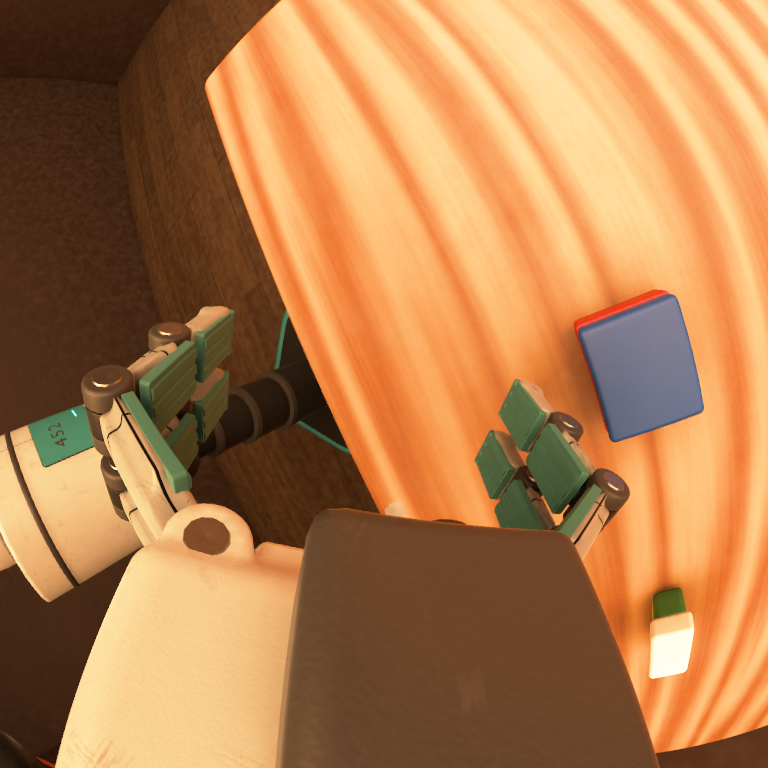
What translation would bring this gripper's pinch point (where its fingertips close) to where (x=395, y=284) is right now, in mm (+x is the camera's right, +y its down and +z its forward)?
(14, -67, 70)

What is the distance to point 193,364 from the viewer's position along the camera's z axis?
102 mm

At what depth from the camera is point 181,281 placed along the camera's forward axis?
5.643ft

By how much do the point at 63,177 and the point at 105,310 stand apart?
1129 millimetres

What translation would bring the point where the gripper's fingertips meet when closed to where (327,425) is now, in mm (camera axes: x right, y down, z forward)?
(-182, 135, 1023)

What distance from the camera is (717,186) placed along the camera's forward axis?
0.108 m

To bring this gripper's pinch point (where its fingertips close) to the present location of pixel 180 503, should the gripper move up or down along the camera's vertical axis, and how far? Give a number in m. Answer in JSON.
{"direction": "down", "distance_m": 0.018}

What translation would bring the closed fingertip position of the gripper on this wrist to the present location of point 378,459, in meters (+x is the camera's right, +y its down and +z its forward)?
(0.003, 0.053, 0.116)

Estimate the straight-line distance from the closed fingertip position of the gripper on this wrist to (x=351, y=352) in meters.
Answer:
0.105

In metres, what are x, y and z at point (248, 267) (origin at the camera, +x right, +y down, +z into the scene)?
(-0.598, -0.514, 1.433)

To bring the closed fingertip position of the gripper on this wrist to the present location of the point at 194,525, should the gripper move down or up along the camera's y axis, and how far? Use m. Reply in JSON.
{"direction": "down", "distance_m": 0.018}

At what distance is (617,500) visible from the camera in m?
0.086

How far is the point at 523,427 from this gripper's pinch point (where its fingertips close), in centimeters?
6.6

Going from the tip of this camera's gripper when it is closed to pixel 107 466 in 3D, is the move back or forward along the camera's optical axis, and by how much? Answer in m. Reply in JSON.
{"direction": "back", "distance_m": 0.071}

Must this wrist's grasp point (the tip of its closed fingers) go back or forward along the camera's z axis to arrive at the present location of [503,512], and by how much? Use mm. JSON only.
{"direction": "back", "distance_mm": 18}

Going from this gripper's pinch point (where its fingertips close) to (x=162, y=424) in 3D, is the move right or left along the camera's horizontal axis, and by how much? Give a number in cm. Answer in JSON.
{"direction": "left", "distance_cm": 5.5}

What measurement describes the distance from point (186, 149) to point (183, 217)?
0.411 meters

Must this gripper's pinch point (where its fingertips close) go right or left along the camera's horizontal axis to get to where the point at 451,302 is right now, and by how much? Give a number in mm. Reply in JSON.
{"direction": "right", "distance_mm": 47}

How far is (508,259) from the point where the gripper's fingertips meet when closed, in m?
0.111

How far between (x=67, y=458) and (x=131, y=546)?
7.47 inches
